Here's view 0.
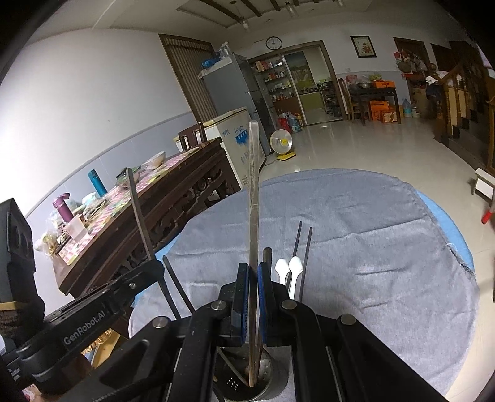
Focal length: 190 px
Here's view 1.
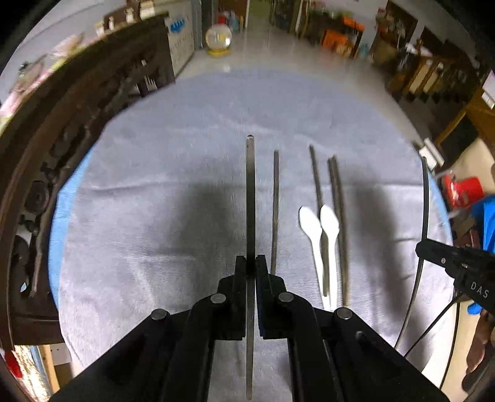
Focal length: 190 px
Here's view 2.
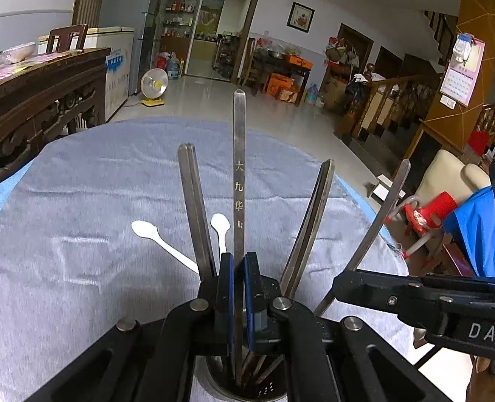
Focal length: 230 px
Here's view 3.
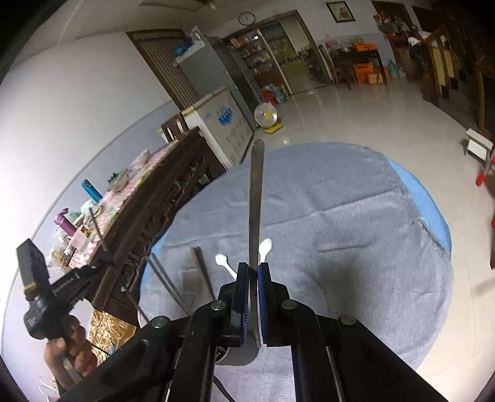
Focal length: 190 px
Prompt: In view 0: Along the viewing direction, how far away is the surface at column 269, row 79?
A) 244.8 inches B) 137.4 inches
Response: B

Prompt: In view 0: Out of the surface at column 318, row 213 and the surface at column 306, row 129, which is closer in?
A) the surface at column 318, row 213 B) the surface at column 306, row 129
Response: A

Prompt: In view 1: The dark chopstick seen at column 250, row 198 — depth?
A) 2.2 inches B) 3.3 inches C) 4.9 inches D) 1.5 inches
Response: C

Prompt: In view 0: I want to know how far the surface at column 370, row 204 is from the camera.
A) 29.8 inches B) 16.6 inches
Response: B

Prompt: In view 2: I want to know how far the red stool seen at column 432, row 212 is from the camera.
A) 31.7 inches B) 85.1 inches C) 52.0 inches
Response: C

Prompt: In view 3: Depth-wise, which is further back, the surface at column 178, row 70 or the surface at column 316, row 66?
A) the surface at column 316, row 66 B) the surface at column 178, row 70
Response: A

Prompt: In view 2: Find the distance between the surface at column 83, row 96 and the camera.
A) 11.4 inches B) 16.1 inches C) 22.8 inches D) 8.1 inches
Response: C

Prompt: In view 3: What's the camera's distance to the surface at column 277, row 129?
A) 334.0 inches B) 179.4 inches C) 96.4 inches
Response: C

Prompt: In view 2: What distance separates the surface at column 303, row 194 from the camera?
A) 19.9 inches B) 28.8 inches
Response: A

